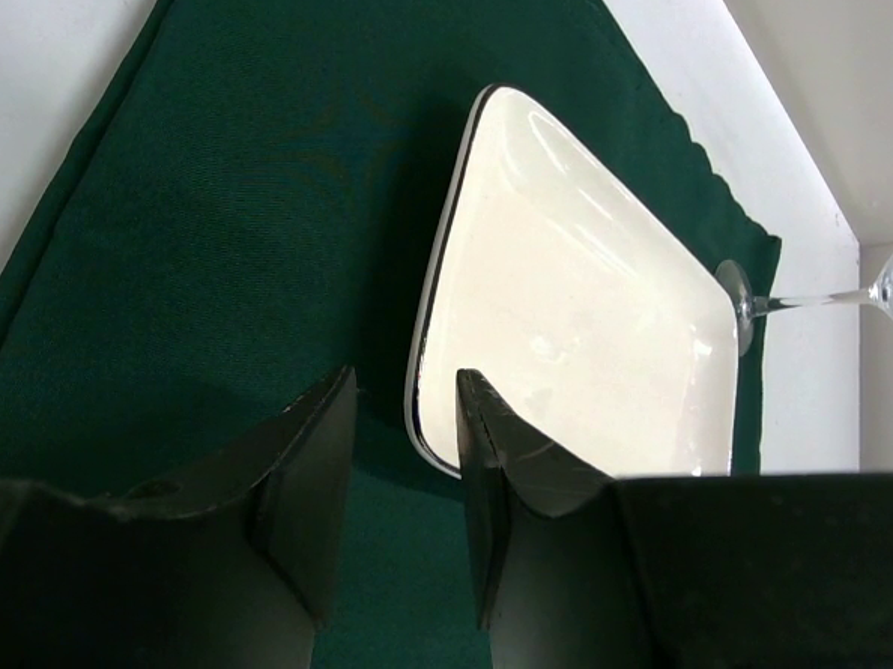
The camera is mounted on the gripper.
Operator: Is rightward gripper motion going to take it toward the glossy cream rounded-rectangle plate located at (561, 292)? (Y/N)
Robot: Y.
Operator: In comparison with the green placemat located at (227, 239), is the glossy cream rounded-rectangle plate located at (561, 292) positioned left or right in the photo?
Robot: right
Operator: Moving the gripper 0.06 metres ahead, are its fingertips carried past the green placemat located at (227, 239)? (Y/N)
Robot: Y.
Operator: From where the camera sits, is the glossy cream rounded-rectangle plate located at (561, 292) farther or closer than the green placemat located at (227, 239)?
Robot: farther
